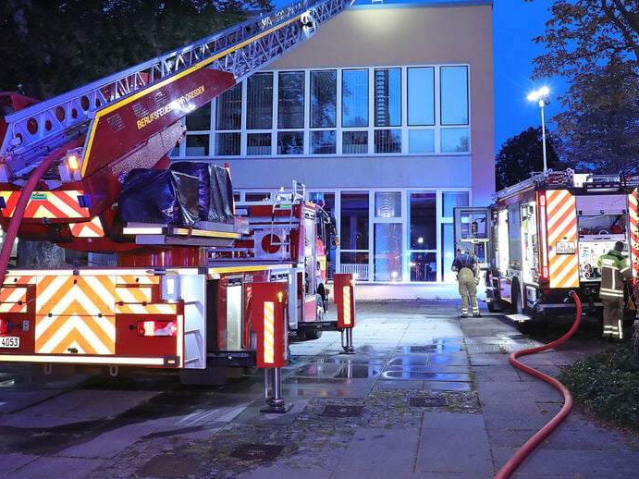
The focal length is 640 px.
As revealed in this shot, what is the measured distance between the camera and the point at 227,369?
21.6ft

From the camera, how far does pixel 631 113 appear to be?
32231 millimetres

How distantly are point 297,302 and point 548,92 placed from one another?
1927 cm

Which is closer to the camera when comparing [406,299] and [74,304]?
[74,304]

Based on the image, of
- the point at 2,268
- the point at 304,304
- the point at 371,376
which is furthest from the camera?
the point at 304,304

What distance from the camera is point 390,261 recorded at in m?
23.5

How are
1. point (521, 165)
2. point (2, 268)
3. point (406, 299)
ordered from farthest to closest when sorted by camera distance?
1. point (521, 165)
2. point (406, 299)
3. point (2, 268)

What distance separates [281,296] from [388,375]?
2515 mm

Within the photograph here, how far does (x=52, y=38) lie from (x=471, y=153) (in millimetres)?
16228

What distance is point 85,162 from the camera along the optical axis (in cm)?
579

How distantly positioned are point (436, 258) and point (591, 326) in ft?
32.9

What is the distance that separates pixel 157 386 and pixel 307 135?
17.5m

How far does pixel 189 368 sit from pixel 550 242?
24.9ft

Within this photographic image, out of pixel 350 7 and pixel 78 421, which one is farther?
pixel 350 7

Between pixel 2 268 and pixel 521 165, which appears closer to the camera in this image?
pixel 2 268

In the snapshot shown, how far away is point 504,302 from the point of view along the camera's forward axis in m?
16.8

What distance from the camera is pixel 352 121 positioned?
23.9 m

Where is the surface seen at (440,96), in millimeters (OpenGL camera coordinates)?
(4426, 5231, -23479)

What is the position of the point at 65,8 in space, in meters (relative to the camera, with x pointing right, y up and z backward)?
(-4.42, 4.01, -10.95)

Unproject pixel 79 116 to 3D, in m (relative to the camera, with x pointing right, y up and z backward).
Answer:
(-2.54, 1.29, -6.66)

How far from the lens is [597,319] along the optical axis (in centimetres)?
1397

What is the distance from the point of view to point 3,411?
21.0 ft

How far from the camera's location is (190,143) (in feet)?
82.6
